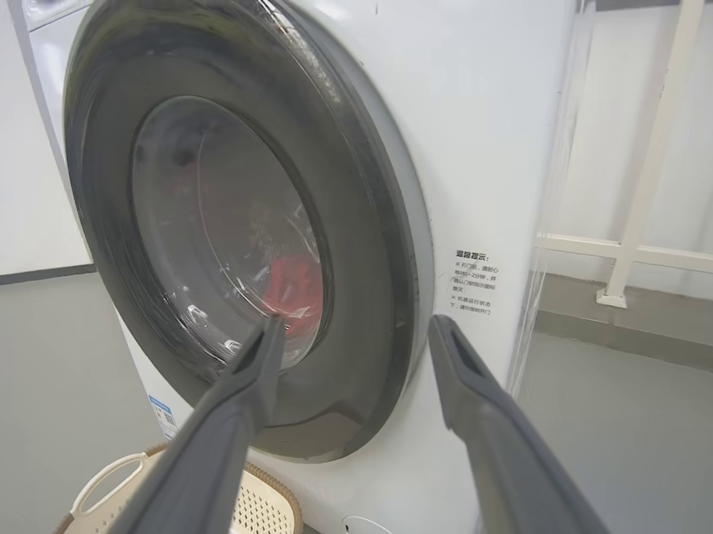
Prompt: Checking: how far is the sheer curtain near (651, 244) from my camera right now? Use meters.
Response: The depth is 0.849 meters.

Prompt: Estimate the distance from the camera to the spot at (648, 443). Use meters.
Response: Around 0.640 meters.

Prompt: Hey, which is nearer the camera, the spot at (381, 411) or the spot at (53, 339)?
Response: The spot at (381, 411) is closer.

